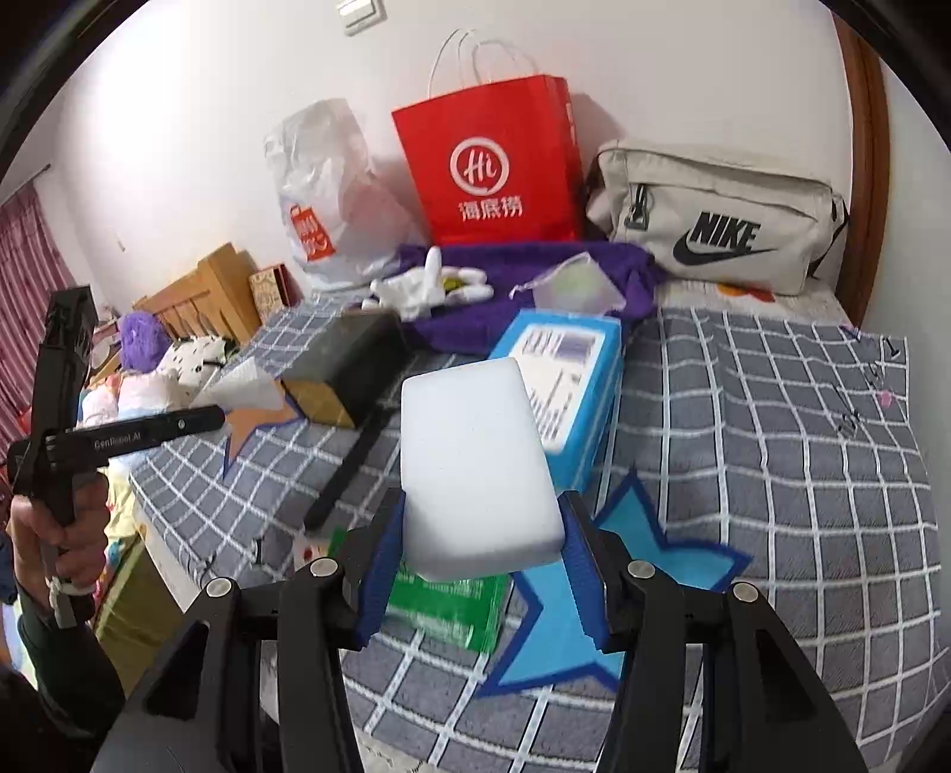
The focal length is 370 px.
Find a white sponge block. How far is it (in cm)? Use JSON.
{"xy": [483, 514], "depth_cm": 10.1}
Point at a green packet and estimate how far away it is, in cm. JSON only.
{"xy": [460, 613], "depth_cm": 19.1}
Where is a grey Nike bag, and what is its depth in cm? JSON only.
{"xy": [714, 213], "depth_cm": 32.5}
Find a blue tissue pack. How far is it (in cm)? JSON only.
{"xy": [569, 358], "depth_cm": 24.8}
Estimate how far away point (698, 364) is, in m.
0.283
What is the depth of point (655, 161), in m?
0.335
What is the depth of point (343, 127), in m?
0.385
